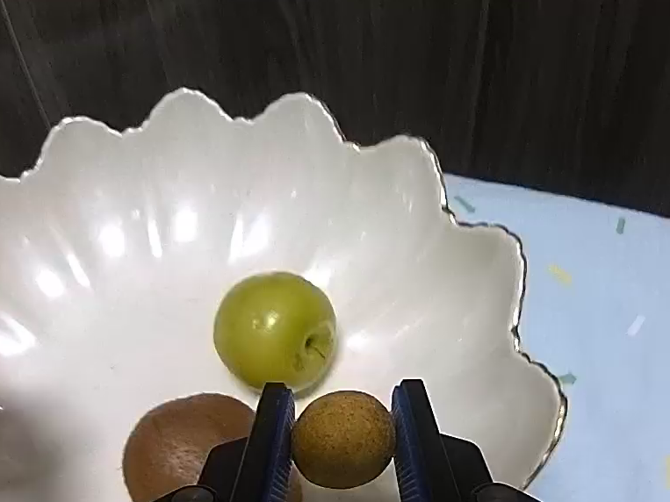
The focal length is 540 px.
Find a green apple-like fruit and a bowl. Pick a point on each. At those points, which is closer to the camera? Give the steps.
Green apple-like fruit: pixel (273, 329), depth ~ 19.5 cm
Bowl: pixel (25, 212), depth ~ 24.0 cm
Depths: 19.5 < 24.0
Closer to the camera: green apple-like fruit
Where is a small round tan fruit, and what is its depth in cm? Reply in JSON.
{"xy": [342, 438], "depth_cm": 10.2}
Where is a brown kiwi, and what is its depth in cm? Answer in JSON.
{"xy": [180, 445], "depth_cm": 15.7}
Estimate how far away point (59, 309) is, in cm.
24.5
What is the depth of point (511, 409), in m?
0.164
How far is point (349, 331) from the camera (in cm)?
23.9
